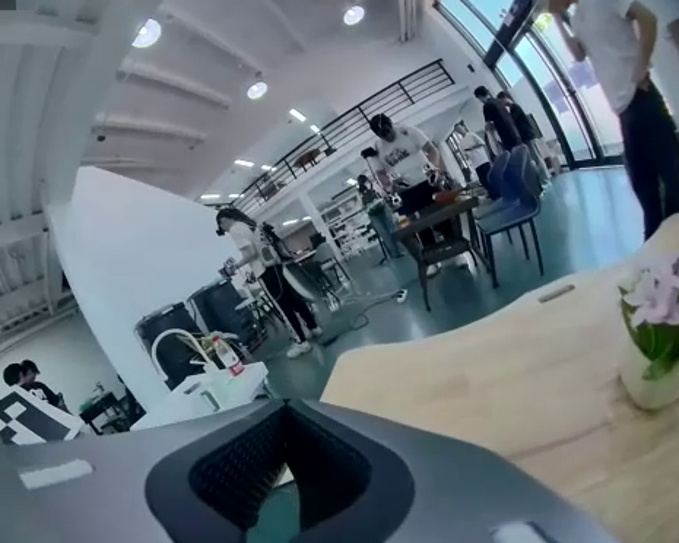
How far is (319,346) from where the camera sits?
1.930 metres

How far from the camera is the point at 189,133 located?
17.006ft

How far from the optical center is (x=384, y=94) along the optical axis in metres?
5.110

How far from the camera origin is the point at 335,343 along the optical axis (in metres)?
1.837

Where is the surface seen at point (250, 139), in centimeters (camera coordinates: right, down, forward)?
(-257.1, -417.4, 601.7)

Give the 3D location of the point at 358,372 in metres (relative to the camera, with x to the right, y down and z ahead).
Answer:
(0.064, 0.299, 0.626)

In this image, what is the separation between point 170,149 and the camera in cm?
529.1

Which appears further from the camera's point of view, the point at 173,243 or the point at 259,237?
the point at 173,243

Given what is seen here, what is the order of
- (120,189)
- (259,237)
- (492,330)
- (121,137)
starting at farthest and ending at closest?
1. (121,137)
2. (120,189)
3. (259,237)
4. (492,330)

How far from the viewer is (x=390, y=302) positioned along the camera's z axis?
2.121 m

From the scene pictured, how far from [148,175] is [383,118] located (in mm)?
7829

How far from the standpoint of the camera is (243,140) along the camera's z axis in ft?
19.698

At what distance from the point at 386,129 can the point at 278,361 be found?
233.9 cm

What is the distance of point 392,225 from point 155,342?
3.227 metres

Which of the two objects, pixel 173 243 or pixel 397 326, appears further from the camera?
pixel 173 243

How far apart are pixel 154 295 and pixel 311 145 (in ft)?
19.243

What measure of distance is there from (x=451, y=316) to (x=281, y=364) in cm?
153.2

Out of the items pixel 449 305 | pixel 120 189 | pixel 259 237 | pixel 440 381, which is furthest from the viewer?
pixel 120 189

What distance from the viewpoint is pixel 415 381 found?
495mm

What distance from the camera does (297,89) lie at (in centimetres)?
517.1

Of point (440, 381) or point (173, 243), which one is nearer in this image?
point (440, 381)

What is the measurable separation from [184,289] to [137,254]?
0.743m

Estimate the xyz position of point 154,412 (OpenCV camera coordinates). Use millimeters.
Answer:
(-931, 730, 752)
